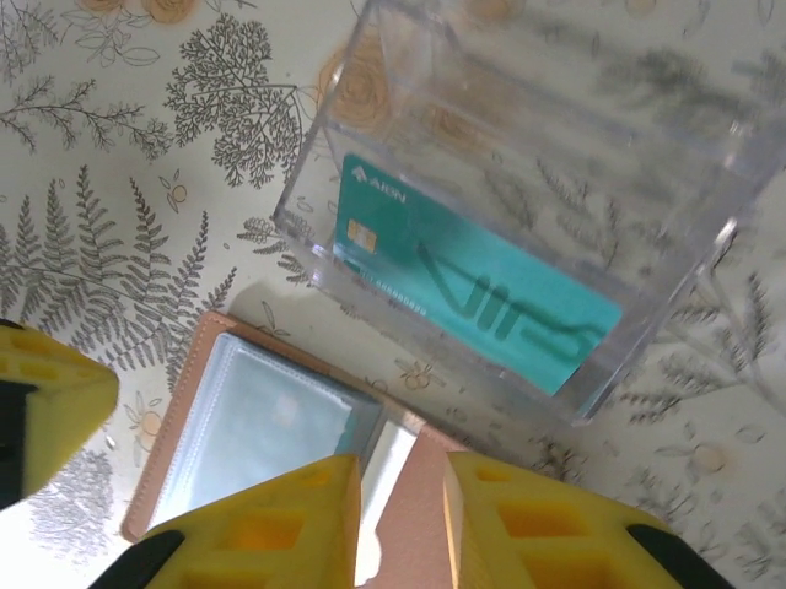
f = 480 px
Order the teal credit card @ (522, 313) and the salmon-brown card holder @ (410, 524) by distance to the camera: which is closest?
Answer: the teal credit card
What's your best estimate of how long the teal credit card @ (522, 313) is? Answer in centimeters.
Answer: around 8.4 cm
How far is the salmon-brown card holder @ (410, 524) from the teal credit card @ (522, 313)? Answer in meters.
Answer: around 0.081 m
